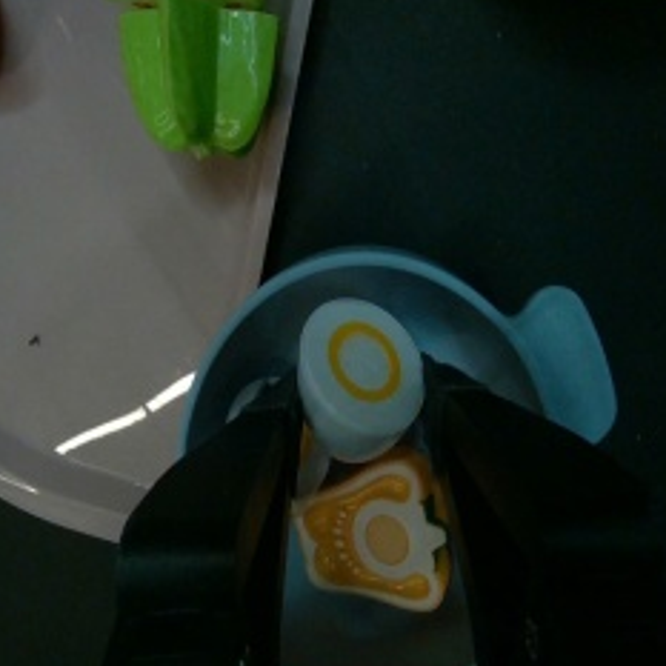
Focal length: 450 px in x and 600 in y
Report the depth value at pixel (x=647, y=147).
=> It's 15.8 centimetres away.
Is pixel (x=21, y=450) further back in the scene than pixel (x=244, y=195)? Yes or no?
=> yes
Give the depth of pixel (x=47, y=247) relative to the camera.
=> 18.0 centimetres or so.
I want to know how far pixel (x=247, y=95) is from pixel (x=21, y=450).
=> 15.5 centimetres or so.
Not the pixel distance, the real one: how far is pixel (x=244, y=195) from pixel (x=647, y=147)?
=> About 14.7 centimetres.
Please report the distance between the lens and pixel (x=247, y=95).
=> Pixel (x=247, y=95) sits about 13.6 centimetres away.
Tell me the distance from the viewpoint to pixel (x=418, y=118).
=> Approximately 16.4 centimetres.
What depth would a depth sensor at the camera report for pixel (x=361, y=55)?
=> 16.1 centimetres or so.
